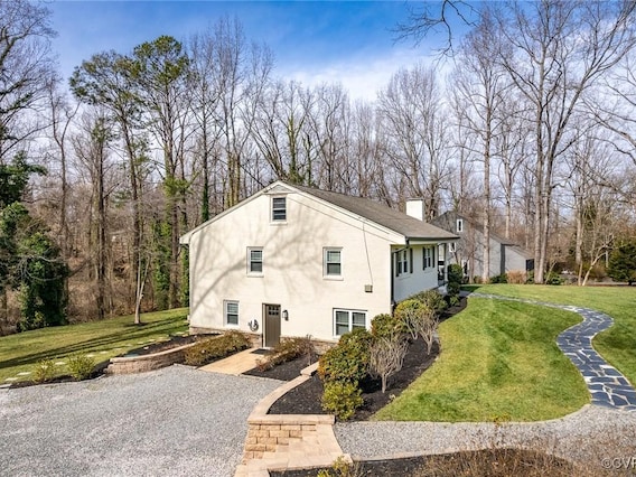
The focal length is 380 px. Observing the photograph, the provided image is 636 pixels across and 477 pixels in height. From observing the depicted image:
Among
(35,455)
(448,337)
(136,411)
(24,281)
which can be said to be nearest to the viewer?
(35,455)

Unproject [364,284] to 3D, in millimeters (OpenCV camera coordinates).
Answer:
(1631, 1633, 13536)

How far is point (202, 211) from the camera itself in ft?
88.3

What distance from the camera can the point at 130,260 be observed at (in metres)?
27.2

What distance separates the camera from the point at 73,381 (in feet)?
39.1

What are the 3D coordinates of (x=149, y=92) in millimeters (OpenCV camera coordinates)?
(-11640, -10089, 26411)

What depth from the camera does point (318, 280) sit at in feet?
46.8

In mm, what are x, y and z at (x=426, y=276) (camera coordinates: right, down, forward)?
(4906, 1704, 17528)

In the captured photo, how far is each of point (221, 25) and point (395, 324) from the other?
84.5ft

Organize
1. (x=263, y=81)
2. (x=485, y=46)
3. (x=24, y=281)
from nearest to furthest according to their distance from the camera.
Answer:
(x=24, y=281) → (x=485, y=46) → (x=263, y=81)

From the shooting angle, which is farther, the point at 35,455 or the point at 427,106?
the point at 427,106

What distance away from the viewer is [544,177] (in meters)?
29.5

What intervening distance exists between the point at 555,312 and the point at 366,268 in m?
8.28

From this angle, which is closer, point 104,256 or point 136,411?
point 136,411

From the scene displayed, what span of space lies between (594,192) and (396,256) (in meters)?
28.7

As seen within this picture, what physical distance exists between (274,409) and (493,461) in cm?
428

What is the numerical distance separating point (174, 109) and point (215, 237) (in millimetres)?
15912

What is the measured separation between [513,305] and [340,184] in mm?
20632

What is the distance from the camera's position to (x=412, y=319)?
12.4 m

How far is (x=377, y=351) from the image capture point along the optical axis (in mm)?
9362

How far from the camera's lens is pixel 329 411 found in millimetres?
7753

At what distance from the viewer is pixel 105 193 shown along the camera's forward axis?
93.9ft

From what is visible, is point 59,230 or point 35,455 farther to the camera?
point 59,230
